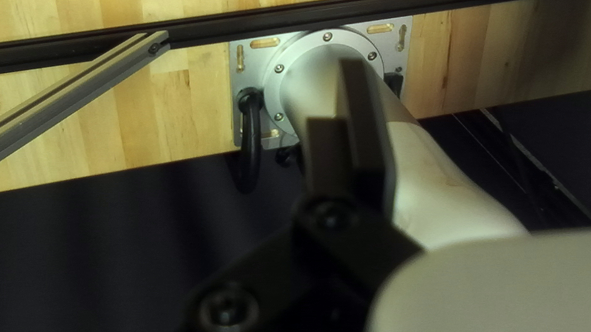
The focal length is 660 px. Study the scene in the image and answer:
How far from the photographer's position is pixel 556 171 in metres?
0.90

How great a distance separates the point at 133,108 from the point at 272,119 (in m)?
0.14

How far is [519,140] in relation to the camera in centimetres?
95.6

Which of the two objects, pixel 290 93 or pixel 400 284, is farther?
pixel 290 93

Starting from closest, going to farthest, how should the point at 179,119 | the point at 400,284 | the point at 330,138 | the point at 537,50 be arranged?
1. the point at 400,284
2. the point at 330,138
3. the point at 179,119
4. the point at 537,50

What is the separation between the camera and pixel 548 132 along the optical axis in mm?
901

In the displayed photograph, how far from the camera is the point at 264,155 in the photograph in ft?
2.35

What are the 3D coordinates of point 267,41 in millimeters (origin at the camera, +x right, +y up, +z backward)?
(-26, 118, -622)

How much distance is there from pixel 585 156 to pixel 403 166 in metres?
0.50

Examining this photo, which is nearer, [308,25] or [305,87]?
[305,87]

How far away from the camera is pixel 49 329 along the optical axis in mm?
780

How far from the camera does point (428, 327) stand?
71 mm

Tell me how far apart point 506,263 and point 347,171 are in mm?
44

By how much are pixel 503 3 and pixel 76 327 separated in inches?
23.40

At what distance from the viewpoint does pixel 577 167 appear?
2.850 feet

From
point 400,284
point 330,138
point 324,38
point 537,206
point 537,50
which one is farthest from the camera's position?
point 537,206

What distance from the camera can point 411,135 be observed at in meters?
0.48

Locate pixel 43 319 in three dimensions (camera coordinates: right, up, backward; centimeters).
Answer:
(-29.6, -17.8, -79.2)

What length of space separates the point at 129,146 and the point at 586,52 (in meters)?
0.52

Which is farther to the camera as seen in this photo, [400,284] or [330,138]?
[330,138]

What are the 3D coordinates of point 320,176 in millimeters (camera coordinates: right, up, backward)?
(4, -2, -116)

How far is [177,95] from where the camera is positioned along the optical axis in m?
0.64

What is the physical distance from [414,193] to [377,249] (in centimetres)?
34.5
